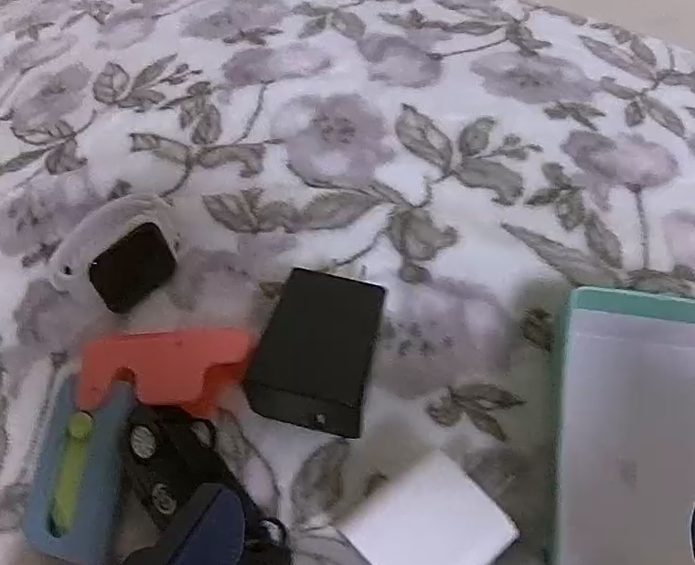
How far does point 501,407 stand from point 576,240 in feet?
0.304

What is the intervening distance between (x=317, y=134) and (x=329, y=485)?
17.6 cm

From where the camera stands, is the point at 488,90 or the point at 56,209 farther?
the point at 488,90

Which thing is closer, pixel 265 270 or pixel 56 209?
pixel 265 270

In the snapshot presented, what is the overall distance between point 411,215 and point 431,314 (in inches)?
1.81

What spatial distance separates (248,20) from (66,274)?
219mm

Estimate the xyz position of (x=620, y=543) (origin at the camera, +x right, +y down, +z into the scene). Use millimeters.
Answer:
(95, 94, 167)

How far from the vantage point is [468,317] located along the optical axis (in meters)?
0.225

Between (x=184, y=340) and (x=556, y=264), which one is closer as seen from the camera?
(x=184, y=340)

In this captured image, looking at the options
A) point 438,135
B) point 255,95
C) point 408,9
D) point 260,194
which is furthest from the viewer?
point 408,9

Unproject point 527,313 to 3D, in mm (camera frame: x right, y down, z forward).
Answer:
(74, 12, 224)

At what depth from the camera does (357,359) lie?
0.187 meters

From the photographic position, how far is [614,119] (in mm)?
295

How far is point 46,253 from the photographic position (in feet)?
0.833

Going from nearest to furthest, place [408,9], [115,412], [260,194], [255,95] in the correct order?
1. [115,412]
2. [260,194]
3. [255,95]
4. [408,9]

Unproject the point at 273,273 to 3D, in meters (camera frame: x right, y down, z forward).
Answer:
(-0.032, -0.004, 0.241)

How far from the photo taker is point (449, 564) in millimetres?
150

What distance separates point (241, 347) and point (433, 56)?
0.225 m

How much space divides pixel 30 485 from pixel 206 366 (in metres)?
0.094

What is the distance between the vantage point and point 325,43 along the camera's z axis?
338mm

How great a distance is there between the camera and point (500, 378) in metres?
0.209

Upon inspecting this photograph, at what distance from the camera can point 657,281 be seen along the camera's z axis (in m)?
0.231

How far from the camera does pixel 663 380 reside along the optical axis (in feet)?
0.660
